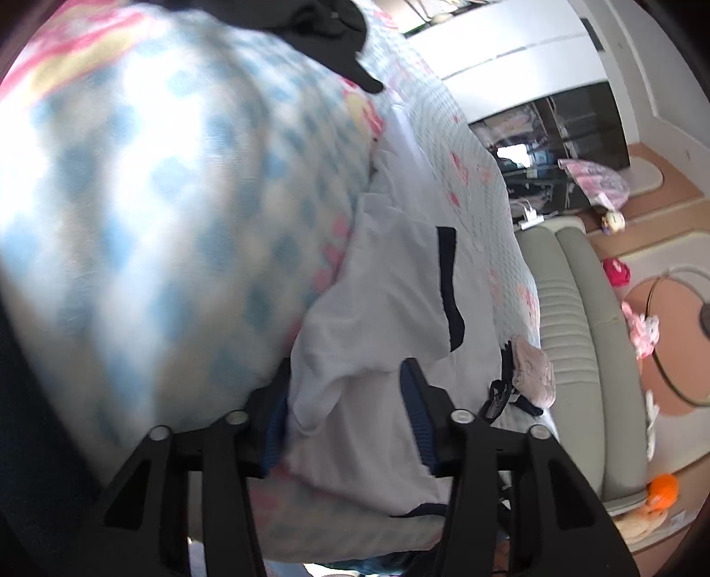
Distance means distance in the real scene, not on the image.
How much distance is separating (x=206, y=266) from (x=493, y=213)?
1029 mm

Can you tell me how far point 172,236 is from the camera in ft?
0.260

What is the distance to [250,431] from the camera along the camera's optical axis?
0.071 m

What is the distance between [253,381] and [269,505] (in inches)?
2.39

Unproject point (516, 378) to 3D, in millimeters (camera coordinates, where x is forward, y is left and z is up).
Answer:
(462, -342, -171)

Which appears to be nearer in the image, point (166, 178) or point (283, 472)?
point (166, 178)

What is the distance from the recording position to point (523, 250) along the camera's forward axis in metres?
1.258

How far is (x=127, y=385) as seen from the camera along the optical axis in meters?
0.064

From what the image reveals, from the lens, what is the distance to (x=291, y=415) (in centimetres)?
10.1

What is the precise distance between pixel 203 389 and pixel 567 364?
3.764ft

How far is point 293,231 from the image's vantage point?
128mm

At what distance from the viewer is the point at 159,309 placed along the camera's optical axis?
0.247 feet

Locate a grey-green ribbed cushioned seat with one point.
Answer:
[581, 333]

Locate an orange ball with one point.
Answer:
(664,488)

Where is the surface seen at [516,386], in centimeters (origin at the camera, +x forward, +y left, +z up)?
(45.4, -34.0, -18.5)

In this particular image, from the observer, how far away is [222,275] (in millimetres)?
93

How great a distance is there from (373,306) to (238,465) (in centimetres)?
11.6

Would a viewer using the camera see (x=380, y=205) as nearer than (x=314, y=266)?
No
